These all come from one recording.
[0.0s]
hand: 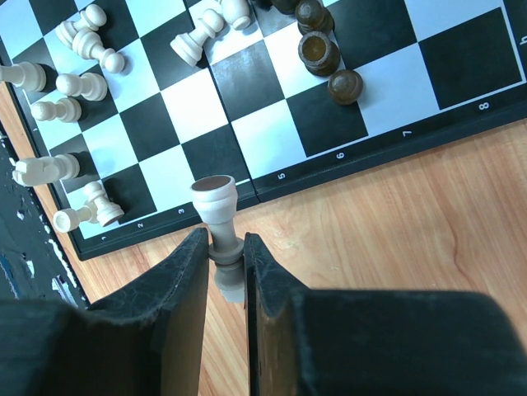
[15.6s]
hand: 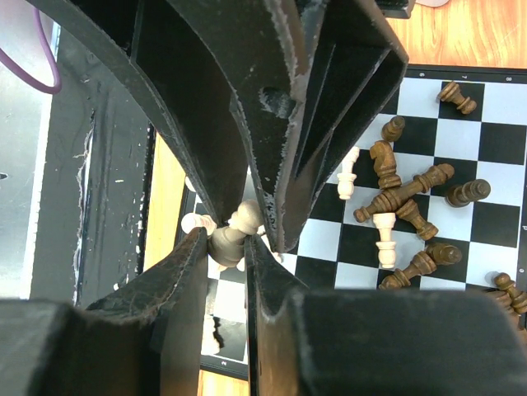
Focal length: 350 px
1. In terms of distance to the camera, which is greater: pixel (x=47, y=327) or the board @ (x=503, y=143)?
The board @ (x=503, y=143)
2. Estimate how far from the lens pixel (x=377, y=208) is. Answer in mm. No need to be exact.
~279 millimeters
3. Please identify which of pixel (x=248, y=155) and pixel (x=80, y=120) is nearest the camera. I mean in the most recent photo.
Pixel (x=248, y=155)
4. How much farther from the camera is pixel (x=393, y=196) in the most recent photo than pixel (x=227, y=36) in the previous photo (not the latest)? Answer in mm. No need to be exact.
96 millimeters
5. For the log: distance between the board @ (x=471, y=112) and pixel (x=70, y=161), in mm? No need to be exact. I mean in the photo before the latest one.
~221 millimeters
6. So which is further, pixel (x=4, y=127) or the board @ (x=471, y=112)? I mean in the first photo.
Pixel (x=4, y=127)
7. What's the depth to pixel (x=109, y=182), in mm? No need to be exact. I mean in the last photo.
~350 millimeters
